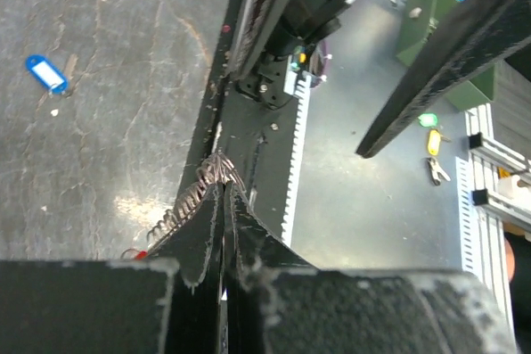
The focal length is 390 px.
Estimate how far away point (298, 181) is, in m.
0.513
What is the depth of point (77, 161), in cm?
39.1
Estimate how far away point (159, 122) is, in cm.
44.8
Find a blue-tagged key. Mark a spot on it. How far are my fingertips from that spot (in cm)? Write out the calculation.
Where the fingertips would meet: pixel (224, 189), depth ≈ 14.9 cm
Blue-tagged key: pixel (43, 69), depth ≈ 39.9 cm
Forward = object depth − fingertip depth = 39.9 − 14.9 = 25.0 cm
Right of the fingertips ≈ -19.2 cm
Down from the fingertips ≈ -9.3 cm
Straight-line distance = √(forward² + right² + down²) = √(25.0² + (-19.2)² + (-9.3)²) = 32.9 cm
